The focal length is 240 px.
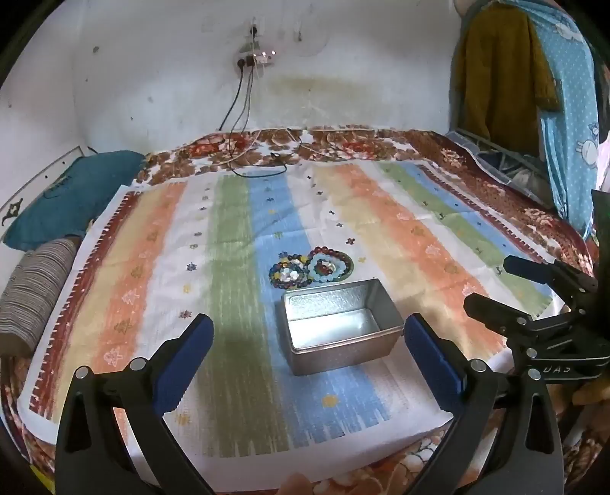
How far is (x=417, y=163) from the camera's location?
94.1 centimetres

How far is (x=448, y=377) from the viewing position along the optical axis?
0.06 m

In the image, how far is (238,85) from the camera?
2.692 ft

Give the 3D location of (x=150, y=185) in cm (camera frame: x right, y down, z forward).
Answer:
(-60.5, -25.1, 72.2)

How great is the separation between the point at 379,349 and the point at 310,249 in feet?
0.83

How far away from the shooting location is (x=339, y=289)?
12.64 inches

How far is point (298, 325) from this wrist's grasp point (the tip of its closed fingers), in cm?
21.5

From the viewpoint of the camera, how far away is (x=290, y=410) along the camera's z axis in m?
0.23

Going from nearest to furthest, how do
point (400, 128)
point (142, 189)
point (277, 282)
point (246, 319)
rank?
point (246, 319), point (277, 282), point (142, 189), point (400, 128)

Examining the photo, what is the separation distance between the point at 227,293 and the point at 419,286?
1.127 feet

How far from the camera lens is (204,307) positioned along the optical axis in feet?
1.15

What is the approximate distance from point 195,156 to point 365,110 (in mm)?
858

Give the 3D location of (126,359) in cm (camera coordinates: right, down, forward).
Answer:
(-28.0, 16.6, 24.8)

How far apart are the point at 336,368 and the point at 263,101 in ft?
3.52

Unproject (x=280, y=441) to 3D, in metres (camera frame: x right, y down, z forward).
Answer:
(-0.032, 0.212, 0.196)

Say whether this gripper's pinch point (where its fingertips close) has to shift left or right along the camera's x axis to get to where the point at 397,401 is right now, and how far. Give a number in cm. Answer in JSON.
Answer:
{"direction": "right", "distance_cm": 11.0}

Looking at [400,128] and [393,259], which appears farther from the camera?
[400,128]

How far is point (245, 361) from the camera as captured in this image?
281 millimetres

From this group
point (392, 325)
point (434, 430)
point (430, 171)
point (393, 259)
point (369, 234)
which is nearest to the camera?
point (434, 430)

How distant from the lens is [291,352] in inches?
9.61

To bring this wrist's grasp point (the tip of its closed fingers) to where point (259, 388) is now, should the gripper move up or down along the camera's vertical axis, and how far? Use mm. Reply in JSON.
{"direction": "down", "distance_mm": 137}

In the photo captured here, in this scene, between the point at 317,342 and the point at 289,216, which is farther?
the point at 289,216

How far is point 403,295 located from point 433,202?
1.451ft

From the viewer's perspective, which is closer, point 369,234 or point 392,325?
point 392,325

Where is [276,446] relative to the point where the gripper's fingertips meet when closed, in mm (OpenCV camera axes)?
(-36, 182, 60)

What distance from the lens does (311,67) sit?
0.84m

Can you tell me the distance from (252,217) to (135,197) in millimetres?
506
